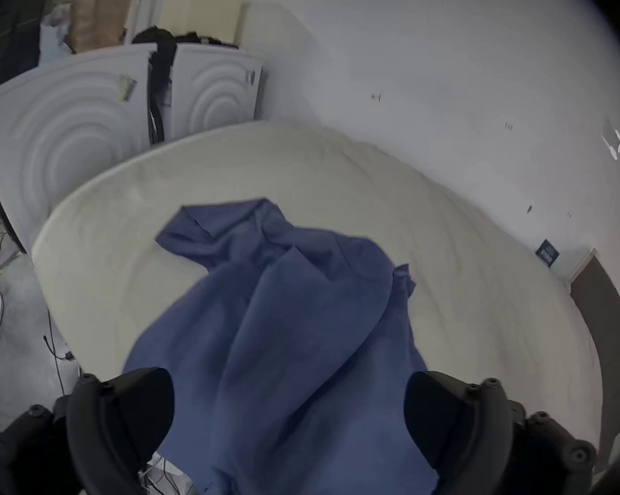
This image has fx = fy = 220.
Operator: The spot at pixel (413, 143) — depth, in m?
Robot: It's about 0.961 metres away.
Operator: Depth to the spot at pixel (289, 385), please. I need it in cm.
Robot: About 17.5 centimetres from the camera.
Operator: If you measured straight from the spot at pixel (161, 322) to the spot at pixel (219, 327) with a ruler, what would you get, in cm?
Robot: Best guess: 6.8 centimetres.
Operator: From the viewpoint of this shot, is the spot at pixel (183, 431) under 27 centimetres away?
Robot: yes
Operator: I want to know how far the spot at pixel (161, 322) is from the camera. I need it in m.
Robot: Somewhere near 0.192 metres.
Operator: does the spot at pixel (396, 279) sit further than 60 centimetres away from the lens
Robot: no
